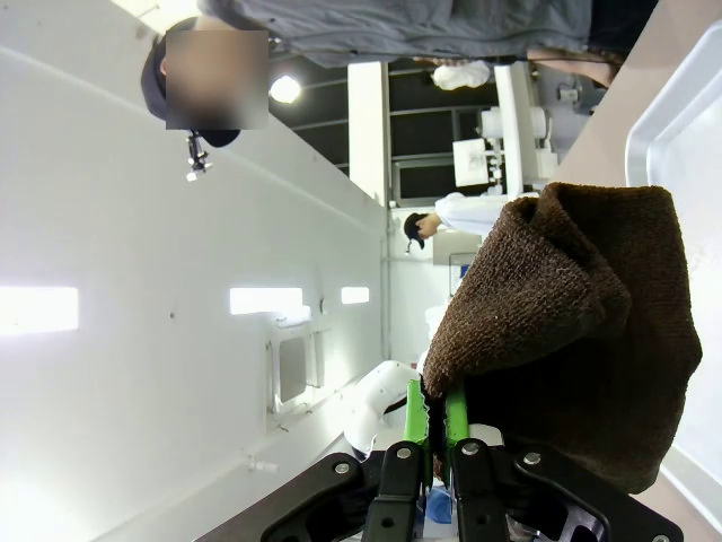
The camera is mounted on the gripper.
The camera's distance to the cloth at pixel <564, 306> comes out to 0.4 ft.
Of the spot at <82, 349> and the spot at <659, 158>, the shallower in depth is the spot at <659, 158>.
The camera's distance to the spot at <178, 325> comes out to 6.9 ft.
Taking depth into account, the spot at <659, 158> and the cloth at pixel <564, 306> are 1.3 ft apart.
